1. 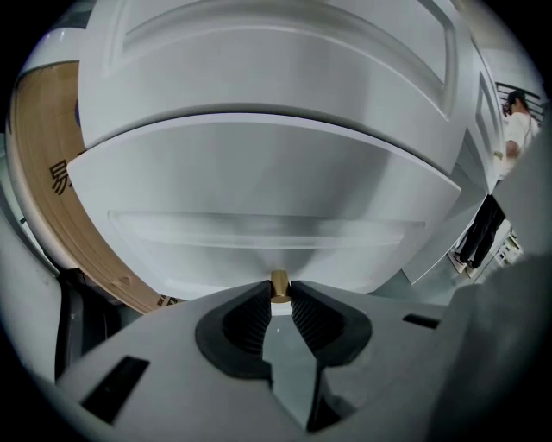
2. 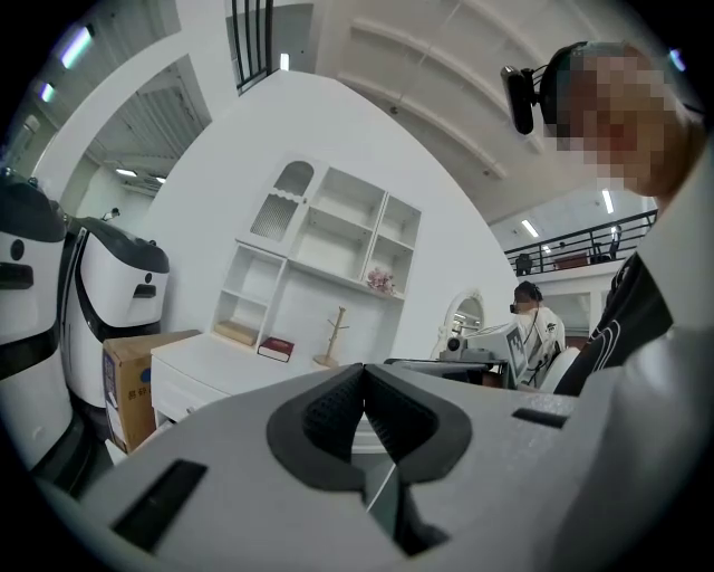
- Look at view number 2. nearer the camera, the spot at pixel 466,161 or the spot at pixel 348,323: The spot at pixel 348,323.
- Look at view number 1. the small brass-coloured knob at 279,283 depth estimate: 0.109 meters.
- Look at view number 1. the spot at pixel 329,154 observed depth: 0.067 meters.
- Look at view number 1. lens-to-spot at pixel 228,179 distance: 0.073 meters.
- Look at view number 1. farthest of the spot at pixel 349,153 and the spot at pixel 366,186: The spot at pixel 366,186.
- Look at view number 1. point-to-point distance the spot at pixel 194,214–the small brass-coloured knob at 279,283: 0.091 meters.
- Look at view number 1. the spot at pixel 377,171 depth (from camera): 0.073 meters.
